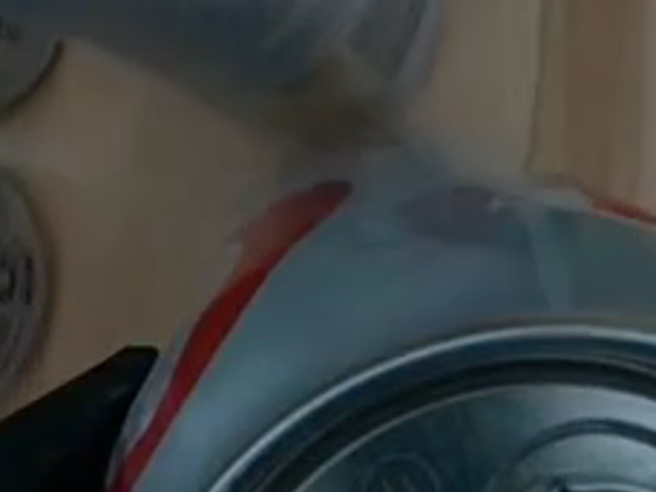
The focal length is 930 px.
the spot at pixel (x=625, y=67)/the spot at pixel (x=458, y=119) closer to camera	spot at pixel (x=458, y=119)
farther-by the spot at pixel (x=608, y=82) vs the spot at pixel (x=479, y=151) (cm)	13.4
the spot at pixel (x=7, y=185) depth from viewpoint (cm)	21.5
